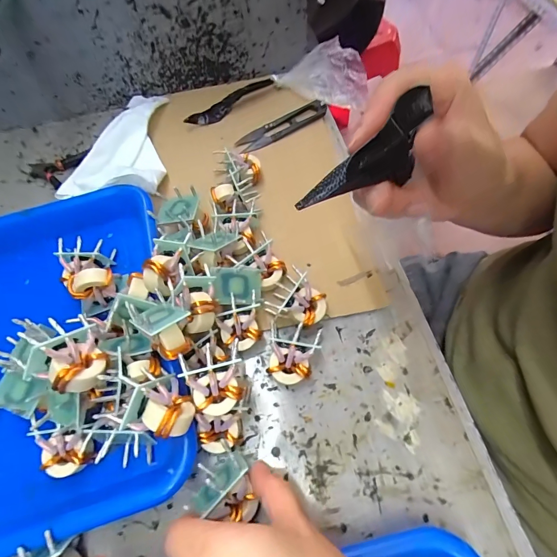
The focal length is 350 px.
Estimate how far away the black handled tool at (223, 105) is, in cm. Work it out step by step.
Opposite edges: (193, 124), (273, 80)
Real size across the view ≈ 10.1 cm
Size in pixels = √((273 - 193)² + (124 - 80)²) = 91 px
Distance from the camera = focal length × real size / size in pixels = 350 × 10.1 / 91 = 38.8 cm
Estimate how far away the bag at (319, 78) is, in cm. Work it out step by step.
Opposite edges: (271, 76), (367, 76)
Real size across the view ≈ 10.3 cm
Size in pixels = 367 - 271 = 96 px
Distance from the camera = focal length × real size / size in pixels = 350 × 10.3 / 96 = 37.6 cm
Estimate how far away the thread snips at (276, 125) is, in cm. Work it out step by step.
Opposite edges: (236, 148), (325, 104)
Real size across the view ≈ 10.3 cm
Size in pixels = √((325 - 236)² + (148 - 104)²) = 99 px
Distance from the camera = focal length × real size / size in pixels = 350 × 10.3 / 99 = 36.4 cm
